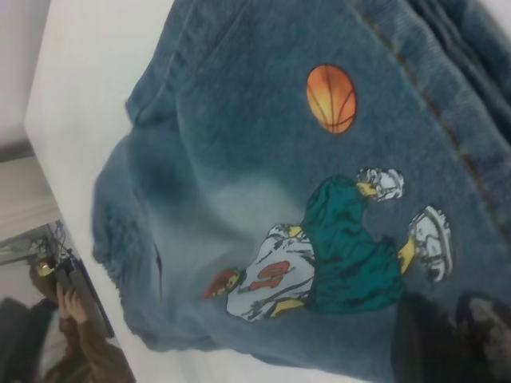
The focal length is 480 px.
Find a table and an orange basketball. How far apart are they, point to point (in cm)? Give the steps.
Table: pixel (76, 96), depth ≈ 48.6 cm
Orange basketball: pixel (331, 97), depth ≈ 18.6 cm
Difference in the image plane ≈ 21.4 cm
Depth difference = 48.6 - 18.6 = 30.0 cm
Total distance = sqrt(difference in the image plane^2 + depth difference^2) = sqrt(21.4^2 + 30.0^2) = 36.9 cm
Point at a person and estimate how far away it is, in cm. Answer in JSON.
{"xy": [76, 343], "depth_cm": 170.4}
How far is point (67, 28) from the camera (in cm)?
42.5
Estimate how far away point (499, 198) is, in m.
0.14
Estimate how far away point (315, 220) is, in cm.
22.2
